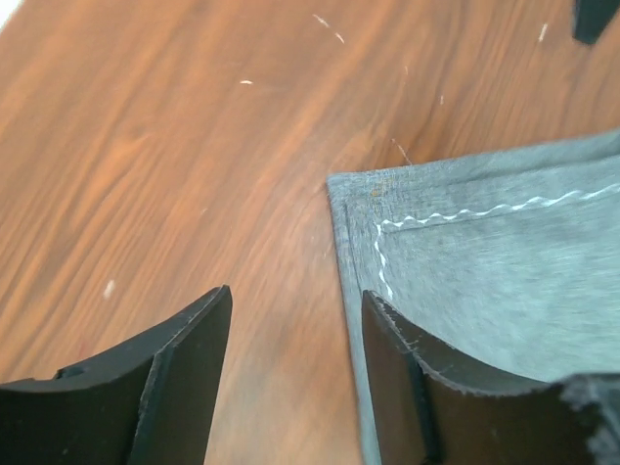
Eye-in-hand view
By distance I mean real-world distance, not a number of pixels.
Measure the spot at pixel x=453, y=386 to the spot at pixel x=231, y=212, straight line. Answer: 24 cm.
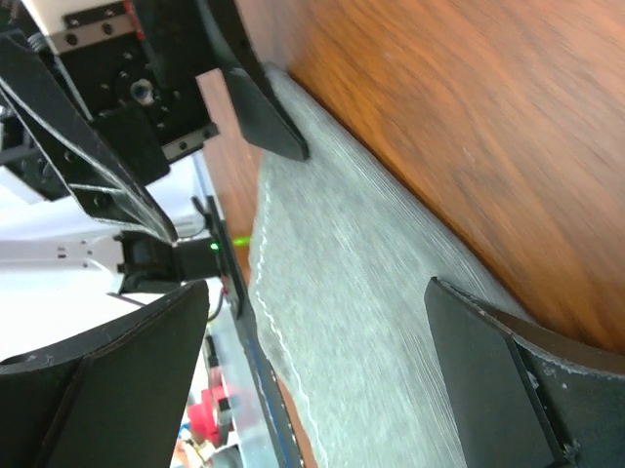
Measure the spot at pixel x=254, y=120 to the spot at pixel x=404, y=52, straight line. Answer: 13 cm.
